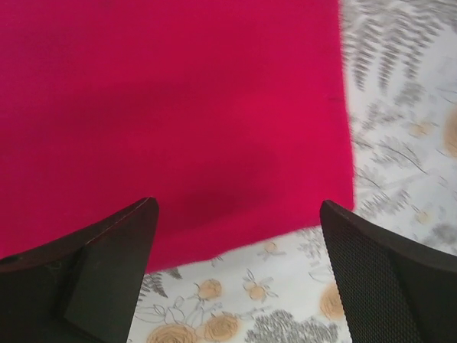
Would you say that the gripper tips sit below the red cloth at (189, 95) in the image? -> Yes.
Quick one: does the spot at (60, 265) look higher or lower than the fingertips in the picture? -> The spot at (60, 265) is lower in the picture.
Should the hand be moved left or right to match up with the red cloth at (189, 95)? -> I'm going with left.
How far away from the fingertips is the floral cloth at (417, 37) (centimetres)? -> My estimate: 18 centimetres.
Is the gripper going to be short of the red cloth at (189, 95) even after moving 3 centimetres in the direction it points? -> Yes.
